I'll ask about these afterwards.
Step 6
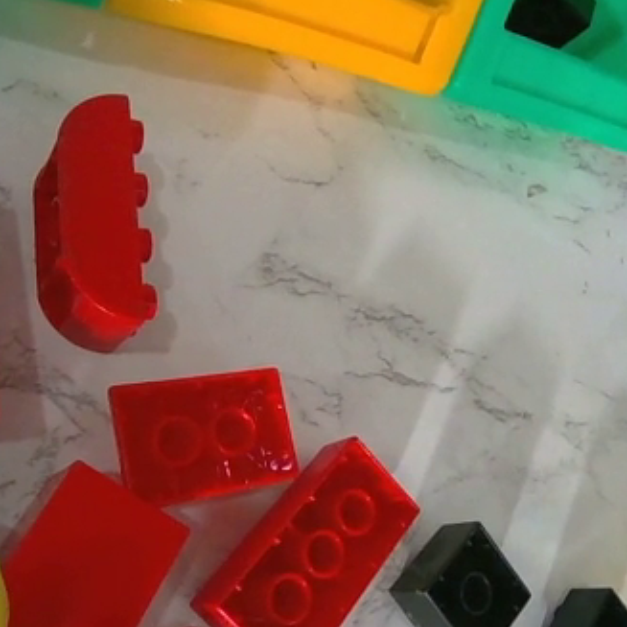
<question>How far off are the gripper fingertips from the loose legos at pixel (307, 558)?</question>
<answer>11.6 centimeters</answer>
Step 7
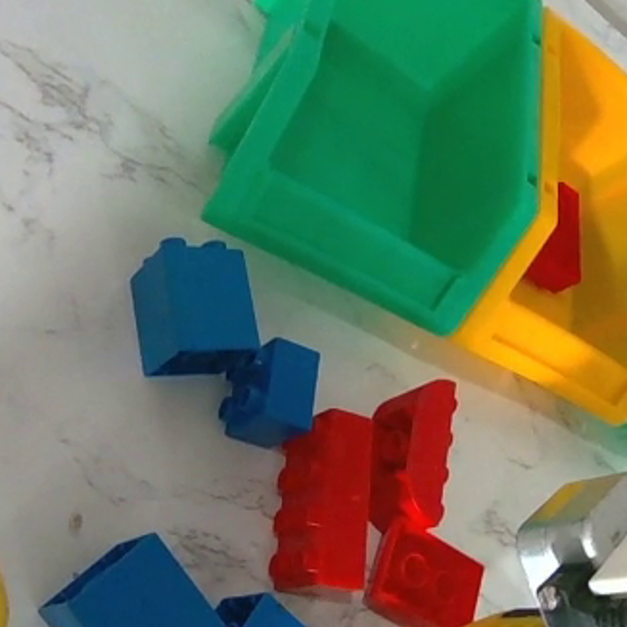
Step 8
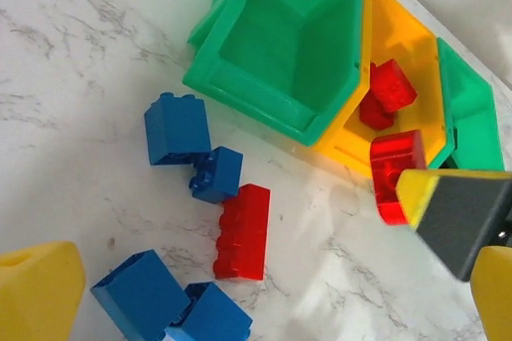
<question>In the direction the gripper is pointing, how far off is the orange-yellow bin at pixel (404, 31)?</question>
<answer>36.1 centimeters</answer>
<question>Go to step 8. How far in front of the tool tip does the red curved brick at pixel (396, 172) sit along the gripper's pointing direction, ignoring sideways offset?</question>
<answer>13.7 centimeters</answer>
